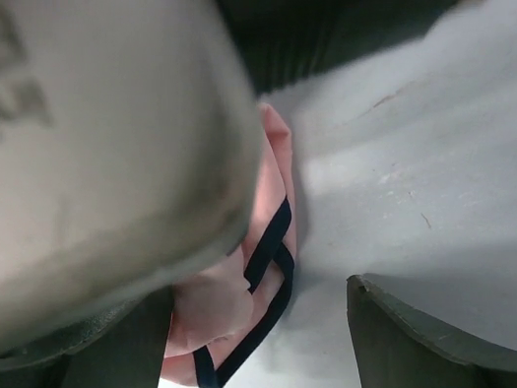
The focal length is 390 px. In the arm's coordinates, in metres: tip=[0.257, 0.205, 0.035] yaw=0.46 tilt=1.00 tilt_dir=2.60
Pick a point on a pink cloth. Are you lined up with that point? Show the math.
Pink cloth: pixel (229, 304)
Where the gripper would land if lowered straight down: (291, 274)
Gap right in the image ≈ -0.007 m
Gap up in the image ≈ -0.008 m
Image right, in the arm's axes = (cos(yaw), sin(yaw)) = (cos(0.46), sin(0.46)) = (0.896, 0.444)
Image up, in the arm's axes = (-sin(yaw), cos(yaw)) = (-0.444, 0.896)
Move = gap right * image right + gap up * image up = -0.007 * (0.896, 0.444) + (-0.008) * (-0.444, 0.896) = (-0.003, -0.010) m
Goal = tip + move = (0.257, 0.205) + (-0.003, -0.010) = (0.254, 0.195) m
Distance to move = sqrt((-0.003)^2 + (-0.010)^2) = 0.010 m
Lined up (within 0.02 m)? 0.010 < 0.02, so yes
